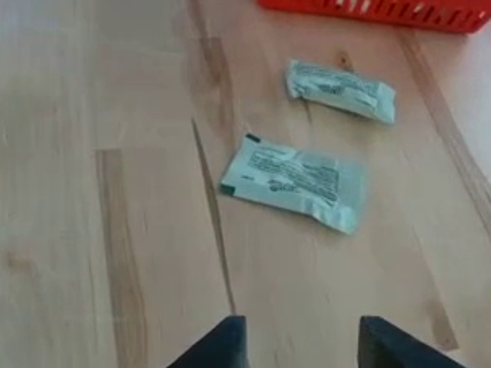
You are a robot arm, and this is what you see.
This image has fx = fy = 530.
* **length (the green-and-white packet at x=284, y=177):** 5.9 centimetres.
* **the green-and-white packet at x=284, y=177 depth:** 22.8 centimetres.
